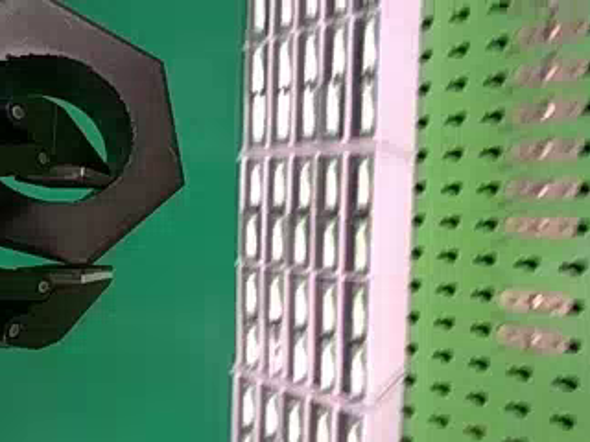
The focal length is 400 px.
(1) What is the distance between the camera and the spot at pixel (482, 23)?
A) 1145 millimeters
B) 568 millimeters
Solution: B) 568 millimeters
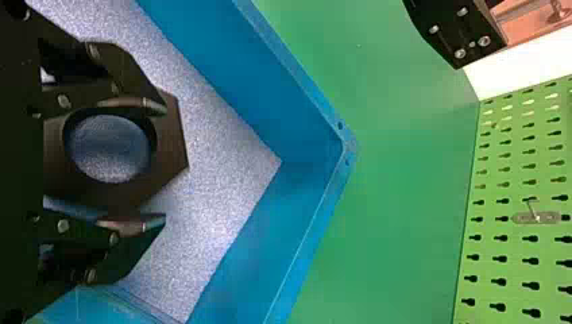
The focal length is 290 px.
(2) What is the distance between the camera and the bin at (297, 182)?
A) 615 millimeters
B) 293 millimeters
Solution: B) 293 millimeters
